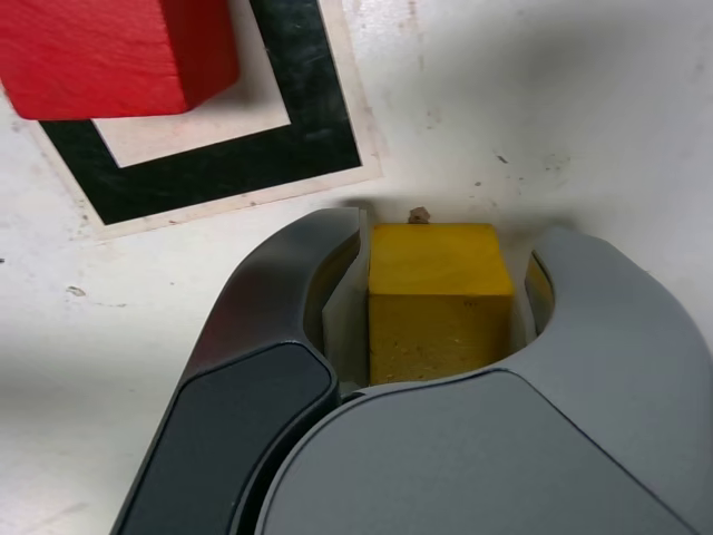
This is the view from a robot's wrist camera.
<question>Say whether the yellow cube at (440, 313) is located less than 4.6 centimeters from the camera that shot this.
(A) No
(B) Yes</question>
<answer>A</answer>
<question>How much greater is the camera distance to the spot at pixel (32, 182) than to the spot at pixel (293, 422)?
(A) 8.5 centimeters
(B) 3.9 centimeters
(C) 1.8 centimeters
(D) 18.5 centimeters</question>
<answer>A</answer>
<question>please estimate depth for the spot at pixel (383, 93)
(A) 22.2 centimeters
(B) 12.2 centimeters
(C) 6.7 centimeters</question>
<answer>B</answer>
<question>Next, the distance between the spot at pixel (18, 134) and the yellow cube at (440, 313).
(A) 3.5 centimeters
(B) 7.0 centimeters
(C) 14.4 centimeters
(D) 1.7 centimeters</question>
<answer>C</answer>
